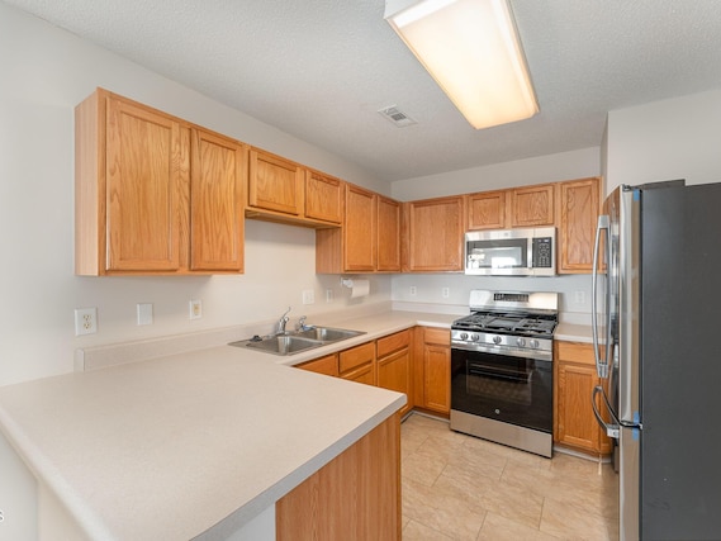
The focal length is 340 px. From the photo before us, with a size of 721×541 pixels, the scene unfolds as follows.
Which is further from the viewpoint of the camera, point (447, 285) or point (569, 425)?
point (447, 285)

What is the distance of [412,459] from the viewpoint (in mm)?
2469

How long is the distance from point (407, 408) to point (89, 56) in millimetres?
3237

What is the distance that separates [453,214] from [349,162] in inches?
45.8

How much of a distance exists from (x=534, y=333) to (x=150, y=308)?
2.56 m

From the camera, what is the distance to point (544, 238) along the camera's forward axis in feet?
9.17

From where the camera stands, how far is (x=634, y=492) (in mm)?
1272

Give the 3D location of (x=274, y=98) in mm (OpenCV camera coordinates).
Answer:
(-542, -1092, 2138)

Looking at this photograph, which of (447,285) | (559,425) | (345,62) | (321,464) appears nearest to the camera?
(321,464)

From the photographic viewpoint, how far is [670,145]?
2066mm

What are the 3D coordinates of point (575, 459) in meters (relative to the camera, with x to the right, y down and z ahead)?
(1.60, 1.40, 2.45)

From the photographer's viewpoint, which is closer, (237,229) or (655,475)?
(655,475)

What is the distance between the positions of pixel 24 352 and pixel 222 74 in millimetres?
1646

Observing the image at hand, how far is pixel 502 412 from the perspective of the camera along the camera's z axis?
2.63 metres

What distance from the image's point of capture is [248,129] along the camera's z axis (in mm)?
2389

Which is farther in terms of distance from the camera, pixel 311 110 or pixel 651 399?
pixel 311 110

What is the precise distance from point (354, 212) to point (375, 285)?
1082 mm

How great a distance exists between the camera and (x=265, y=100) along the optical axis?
2172mm

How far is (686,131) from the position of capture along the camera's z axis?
6.66ft

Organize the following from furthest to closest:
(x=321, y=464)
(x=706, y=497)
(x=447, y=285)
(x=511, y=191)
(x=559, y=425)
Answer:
(x=447, y=285) > (x=511, y=191) > (x=559, y=425) > (x=706, y=497) > (x=321, y=464)

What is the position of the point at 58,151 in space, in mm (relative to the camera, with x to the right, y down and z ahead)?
(-1372, -543, 1560)

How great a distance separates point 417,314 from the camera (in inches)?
142

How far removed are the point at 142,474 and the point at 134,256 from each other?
3.48 feet
